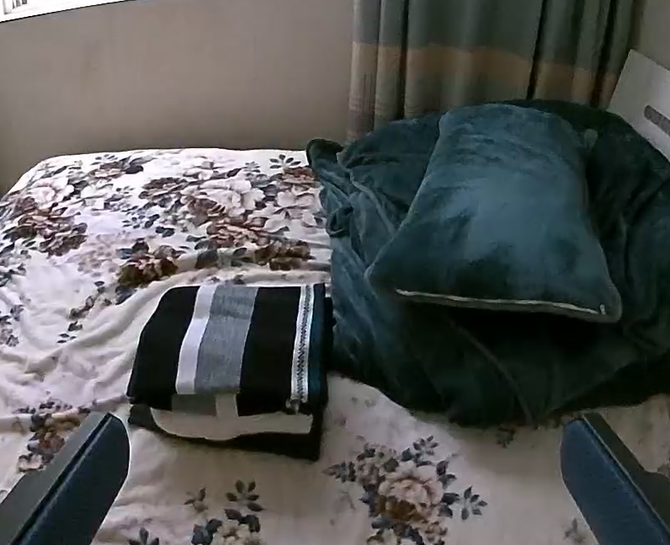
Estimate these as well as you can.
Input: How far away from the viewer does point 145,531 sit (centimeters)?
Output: 66.1
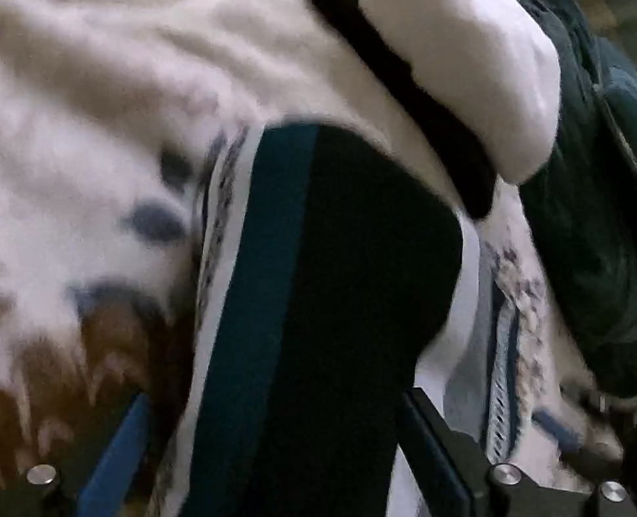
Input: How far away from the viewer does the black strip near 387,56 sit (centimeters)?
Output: 27.3
